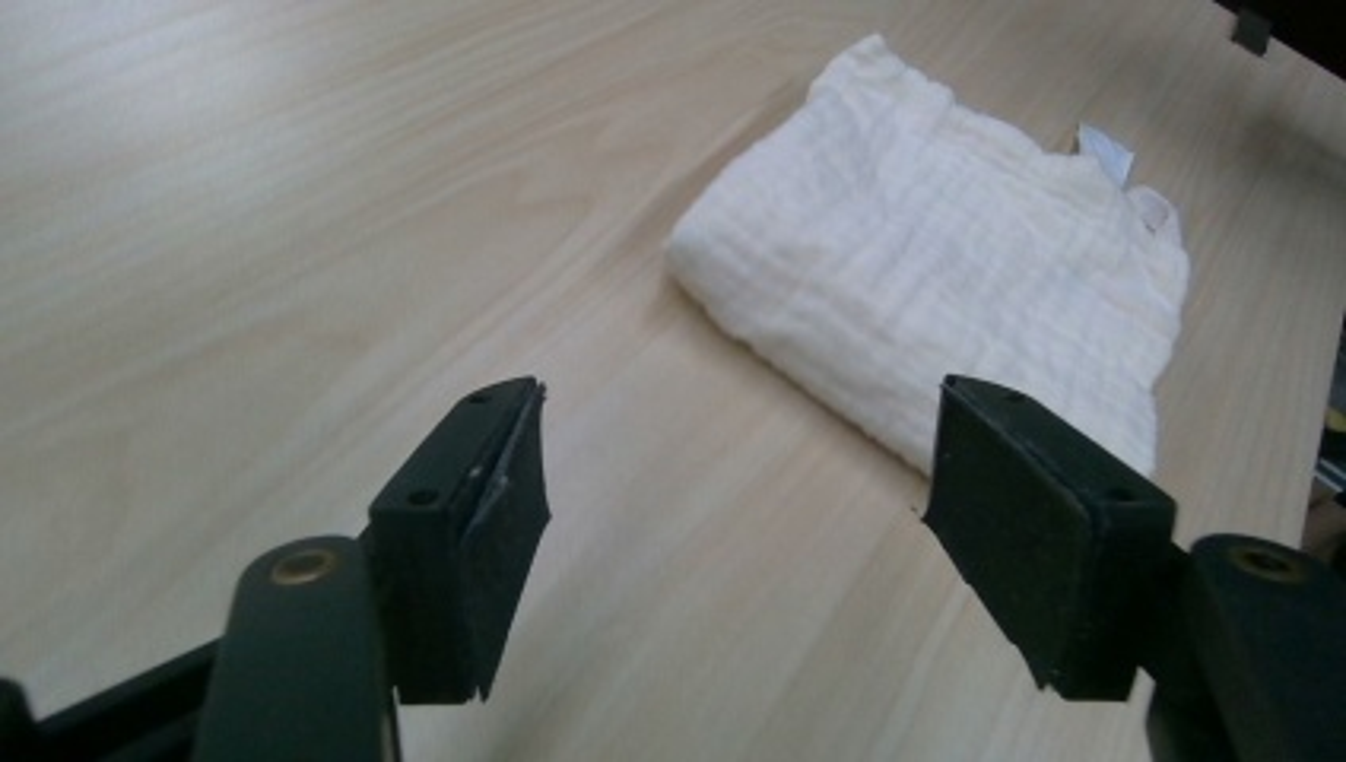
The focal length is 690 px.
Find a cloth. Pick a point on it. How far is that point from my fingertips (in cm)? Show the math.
Where the fingertips would meet: at (732, 427), depth ≈ 11.4 cm
Cloth: at (934, 287), depth ≈ 20.3 cm
Ahead = object depth - fingertip depth = 20.3 - 11.4 = 8.9 cm
Right of the fingertips ≈ 6.7 cm
Down from the fingertips ≈ -3.5 cm
Distance = √(ahead² + right² + down²) = √(8.9² + 6.7² + (-3.5)²) = 11.7 cm
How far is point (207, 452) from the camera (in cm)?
15.6
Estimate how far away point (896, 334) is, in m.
0.190
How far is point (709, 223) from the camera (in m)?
0.191
